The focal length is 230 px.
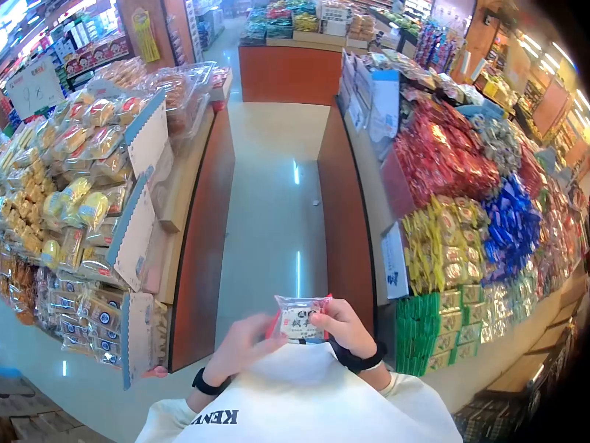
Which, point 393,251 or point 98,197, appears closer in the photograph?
point 98,197

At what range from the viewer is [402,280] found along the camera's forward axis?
631mm

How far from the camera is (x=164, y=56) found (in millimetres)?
1642

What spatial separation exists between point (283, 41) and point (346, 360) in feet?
7.999

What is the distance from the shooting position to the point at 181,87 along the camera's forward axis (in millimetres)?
573

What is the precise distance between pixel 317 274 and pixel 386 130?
1196mm

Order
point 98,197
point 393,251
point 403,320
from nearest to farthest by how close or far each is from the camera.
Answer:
1. point 98,197
2. point 403,320
3. point 393,251

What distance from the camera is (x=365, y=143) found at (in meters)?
0.968

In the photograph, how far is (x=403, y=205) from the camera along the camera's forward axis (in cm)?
65.2

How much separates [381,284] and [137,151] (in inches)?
34.15

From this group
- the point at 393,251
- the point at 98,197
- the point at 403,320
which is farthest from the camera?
the point at 393,251

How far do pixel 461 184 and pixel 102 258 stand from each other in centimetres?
95.1

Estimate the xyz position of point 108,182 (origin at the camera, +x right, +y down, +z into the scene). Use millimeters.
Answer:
(-466, -99, 423)

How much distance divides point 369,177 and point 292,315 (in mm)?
788

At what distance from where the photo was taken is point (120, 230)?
1.212 ft

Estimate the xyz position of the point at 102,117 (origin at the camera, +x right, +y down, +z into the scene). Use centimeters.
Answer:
(-45.6, -25.6, 35.6)

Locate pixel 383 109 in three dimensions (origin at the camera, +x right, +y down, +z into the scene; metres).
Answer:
(0.351, -0.415, 0.742)

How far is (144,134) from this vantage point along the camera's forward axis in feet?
1.396

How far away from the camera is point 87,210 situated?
0.325 meters

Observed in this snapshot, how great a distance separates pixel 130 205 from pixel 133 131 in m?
0.170

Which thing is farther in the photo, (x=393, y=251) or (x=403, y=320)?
(x=393, y=251)

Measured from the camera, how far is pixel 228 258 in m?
1.555
